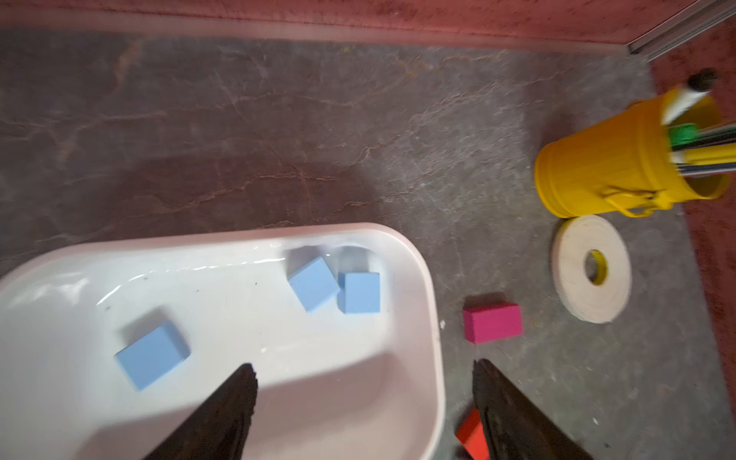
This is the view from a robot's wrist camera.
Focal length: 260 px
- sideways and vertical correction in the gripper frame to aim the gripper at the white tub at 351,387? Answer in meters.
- left 0.012 m, down 0.127 m
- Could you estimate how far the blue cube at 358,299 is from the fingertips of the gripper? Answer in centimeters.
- ~10.8 cm
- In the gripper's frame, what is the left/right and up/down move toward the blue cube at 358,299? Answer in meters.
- left 0.005 m, down 0.051 m
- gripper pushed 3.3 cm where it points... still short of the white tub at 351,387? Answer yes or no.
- yes
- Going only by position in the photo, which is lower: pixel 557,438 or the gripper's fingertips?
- pixel 557,438
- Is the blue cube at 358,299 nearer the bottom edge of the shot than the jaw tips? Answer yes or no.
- no
